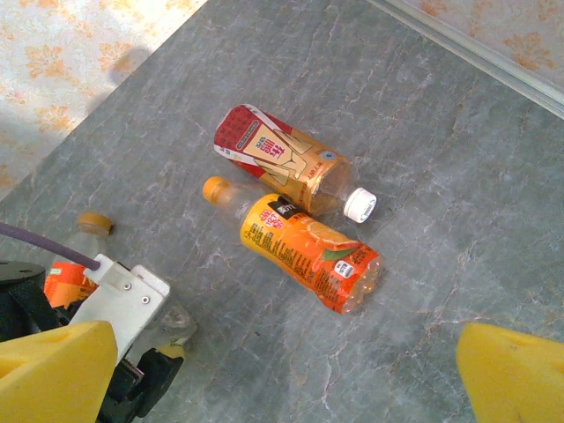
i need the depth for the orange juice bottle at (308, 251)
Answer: about 30 cm
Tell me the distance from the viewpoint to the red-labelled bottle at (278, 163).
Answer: about 33 cm
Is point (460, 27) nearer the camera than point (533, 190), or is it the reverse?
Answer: point (533, 190)
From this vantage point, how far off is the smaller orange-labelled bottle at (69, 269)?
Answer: about 40 cm
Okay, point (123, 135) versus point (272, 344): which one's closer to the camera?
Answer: point (272, 344)
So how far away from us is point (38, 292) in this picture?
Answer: about 21 cm
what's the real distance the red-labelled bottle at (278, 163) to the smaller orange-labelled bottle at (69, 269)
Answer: about 28 cm
